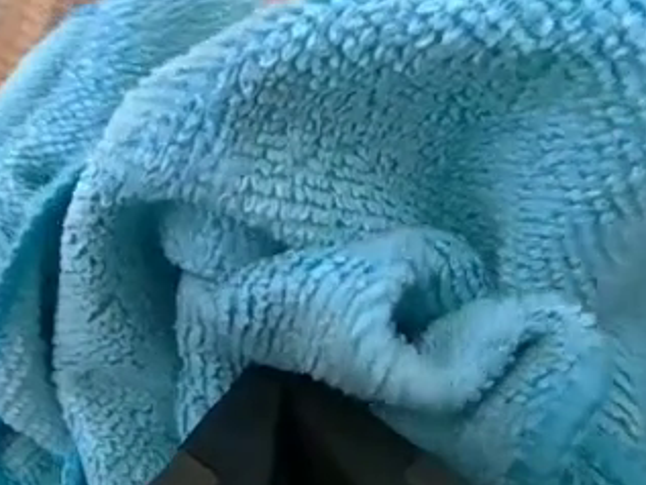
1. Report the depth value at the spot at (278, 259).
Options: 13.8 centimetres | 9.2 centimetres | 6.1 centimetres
9.2 centimetres
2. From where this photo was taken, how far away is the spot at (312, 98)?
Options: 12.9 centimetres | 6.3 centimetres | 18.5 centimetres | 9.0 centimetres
9.0 centimetres
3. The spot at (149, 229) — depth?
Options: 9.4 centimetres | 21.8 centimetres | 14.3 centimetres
9.4 centimetres
